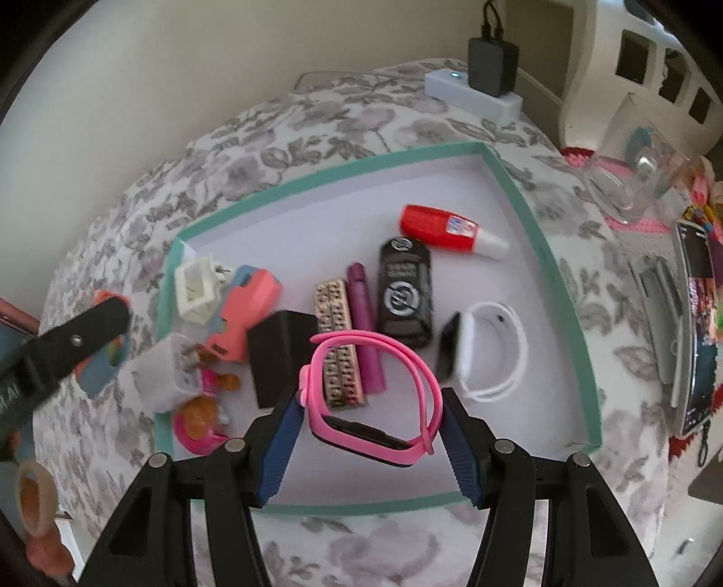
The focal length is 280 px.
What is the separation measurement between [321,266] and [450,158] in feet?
0.457

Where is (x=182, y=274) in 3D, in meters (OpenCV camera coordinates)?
(-0.156, -0.037, 0.196)

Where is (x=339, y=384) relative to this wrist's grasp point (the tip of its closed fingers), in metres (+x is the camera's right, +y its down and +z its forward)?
(-0.016, 0.001, 0.025)

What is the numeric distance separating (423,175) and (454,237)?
0.267ft

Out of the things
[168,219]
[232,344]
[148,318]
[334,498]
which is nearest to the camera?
[334,498]

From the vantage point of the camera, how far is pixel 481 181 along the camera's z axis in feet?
0.653

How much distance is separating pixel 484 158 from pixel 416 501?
247mm

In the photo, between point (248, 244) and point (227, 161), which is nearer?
point (248, 244)

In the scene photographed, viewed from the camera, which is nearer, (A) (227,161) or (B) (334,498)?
(B) (334,498)

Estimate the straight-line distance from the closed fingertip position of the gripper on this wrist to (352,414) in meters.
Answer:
0.043

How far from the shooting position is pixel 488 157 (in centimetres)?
18.0

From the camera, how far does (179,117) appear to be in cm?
32.8

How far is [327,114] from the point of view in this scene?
278 mm

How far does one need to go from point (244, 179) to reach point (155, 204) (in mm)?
195

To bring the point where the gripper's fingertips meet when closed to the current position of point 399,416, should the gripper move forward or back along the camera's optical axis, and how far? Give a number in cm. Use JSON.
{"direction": "forward", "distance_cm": 2.9}

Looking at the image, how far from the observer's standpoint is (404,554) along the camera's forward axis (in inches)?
5.05

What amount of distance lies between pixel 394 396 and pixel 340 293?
0.071 meters

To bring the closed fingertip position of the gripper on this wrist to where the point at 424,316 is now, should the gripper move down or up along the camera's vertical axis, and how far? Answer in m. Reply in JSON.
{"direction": "up", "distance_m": 0.037}

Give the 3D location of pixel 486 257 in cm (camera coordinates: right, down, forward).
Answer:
(8.4, -4.3, 17.8)

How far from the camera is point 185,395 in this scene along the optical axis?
14.1 centimetres

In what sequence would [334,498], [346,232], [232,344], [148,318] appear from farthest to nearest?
1. [148,318]
2. [346,232]
3. [232,344]
4. [334,498]

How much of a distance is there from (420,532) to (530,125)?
0.393m

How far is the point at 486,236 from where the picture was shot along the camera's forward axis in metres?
0.163

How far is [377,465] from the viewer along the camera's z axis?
0.152 m

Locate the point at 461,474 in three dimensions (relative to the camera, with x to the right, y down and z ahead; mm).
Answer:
(30, 49, 74)

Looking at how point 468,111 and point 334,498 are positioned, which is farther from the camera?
point 468,111

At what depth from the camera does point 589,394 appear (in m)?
0.117
